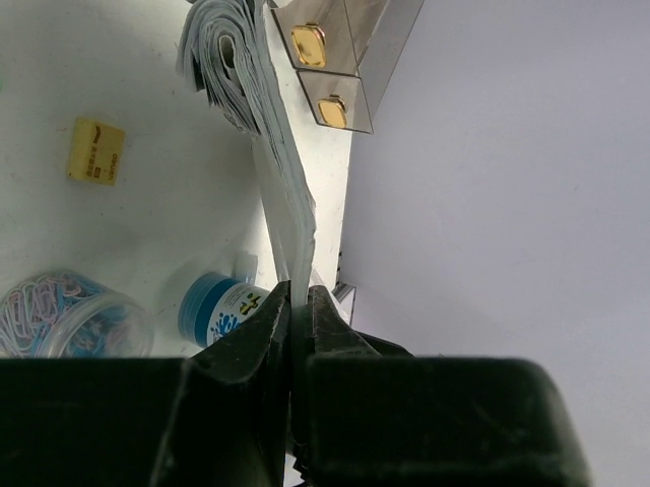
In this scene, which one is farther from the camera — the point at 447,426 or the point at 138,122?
the point at 138,122

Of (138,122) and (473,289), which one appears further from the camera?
(473,289)

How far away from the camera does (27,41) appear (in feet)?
0.582

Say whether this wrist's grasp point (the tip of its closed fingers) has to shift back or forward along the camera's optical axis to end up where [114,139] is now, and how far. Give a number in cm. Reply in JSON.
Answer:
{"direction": "forward", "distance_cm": 6.5}

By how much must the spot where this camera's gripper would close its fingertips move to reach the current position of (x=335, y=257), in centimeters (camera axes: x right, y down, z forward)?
(3.4, -0.1, 47.1)

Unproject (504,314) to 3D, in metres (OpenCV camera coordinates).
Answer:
(0.292, 0.104, 0.620)

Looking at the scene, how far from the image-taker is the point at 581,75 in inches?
18.46

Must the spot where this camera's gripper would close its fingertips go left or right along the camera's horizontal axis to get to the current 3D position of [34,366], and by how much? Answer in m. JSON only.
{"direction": "left", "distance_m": 0.019}

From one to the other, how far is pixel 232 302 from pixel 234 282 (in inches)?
1.05

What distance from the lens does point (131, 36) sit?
0.220m

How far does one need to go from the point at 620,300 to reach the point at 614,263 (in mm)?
55

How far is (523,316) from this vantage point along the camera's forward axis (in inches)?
23.91

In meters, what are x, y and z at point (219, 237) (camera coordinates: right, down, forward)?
(-0.084, -0.008, 0.343)

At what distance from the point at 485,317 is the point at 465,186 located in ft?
0.711

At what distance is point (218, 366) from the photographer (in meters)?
0.072

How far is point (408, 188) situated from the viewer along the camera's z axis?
612 mm

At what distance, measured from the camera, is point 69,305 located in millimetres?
190

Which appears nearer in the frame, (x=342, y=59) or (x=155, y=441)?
(x=155, y=441)

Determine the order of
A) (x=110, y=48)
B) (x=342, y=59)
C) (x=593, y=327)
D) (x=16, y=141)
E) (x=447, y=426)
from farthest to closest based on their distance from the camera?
(x=593, y=327) > (x=342, y=59) > (x=110, y=48) > (x=16, y=141) > (x=447, y=426)

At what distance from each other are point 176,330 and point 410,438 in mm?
324

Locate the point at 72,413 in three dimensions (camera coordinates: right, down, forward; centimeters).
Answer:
(-1.9, 1.3, 3.1)

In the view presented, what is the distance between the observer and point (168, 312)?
1.018 ft

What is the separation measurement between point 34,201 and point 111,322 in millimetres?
72

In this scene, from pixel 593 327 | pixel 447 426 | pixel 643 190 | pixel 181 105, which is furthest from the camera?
pixel 593 327

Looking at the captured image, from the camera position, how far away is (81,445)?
0.098 ft

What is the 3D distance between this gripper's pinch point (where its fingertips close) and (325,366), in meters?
0.115

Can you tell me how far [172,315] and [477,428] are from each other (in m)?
0.314
